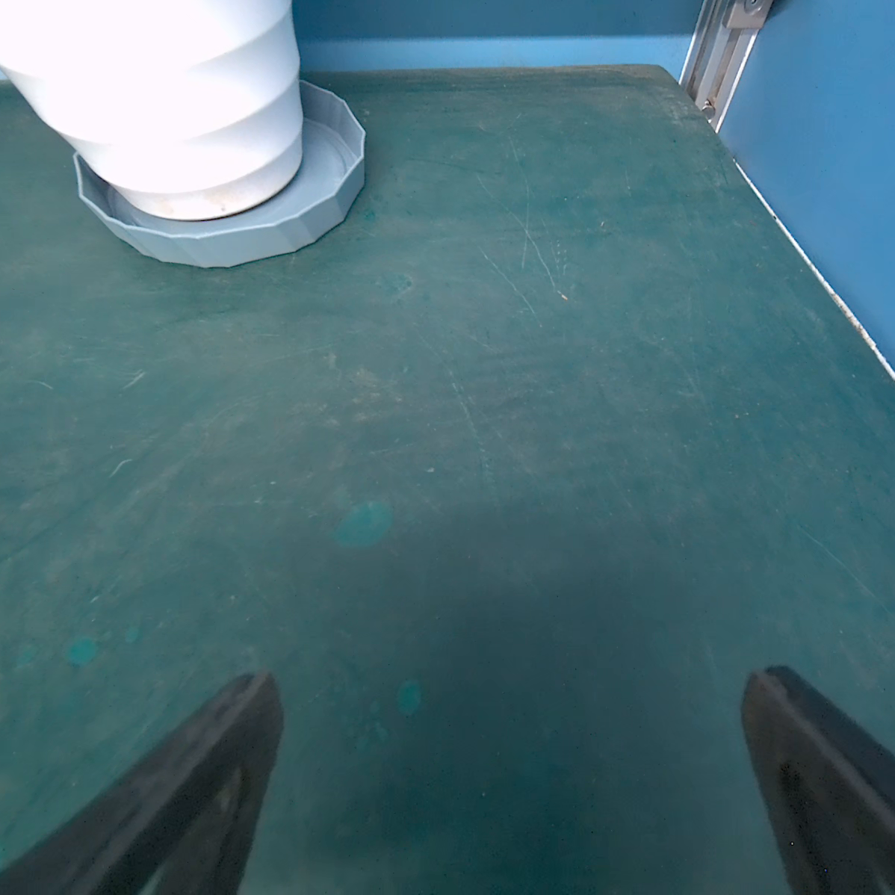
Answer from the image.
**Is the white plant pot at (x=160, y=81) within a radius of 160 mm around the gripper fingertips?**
no

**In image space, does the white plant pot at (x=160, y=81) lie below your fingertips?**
no

